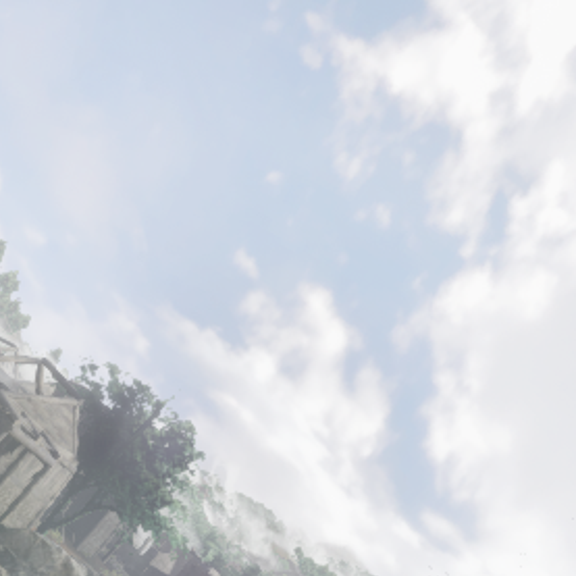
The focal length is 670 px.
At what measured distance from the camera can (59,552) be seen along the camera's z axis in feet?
105

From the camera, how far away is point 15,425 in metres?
32.0

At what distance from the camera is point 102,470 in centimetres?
4484

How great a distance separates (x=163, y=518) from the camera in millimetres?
45534

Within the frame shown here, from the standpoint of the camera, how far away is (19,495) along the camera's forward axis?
34.1 meters

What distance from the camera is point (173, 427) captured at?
48143mm

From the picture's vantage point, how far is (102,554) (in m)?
58.5

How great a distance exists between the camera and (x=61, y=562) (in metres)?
31.6

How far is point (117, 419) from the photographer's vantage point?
153 ft
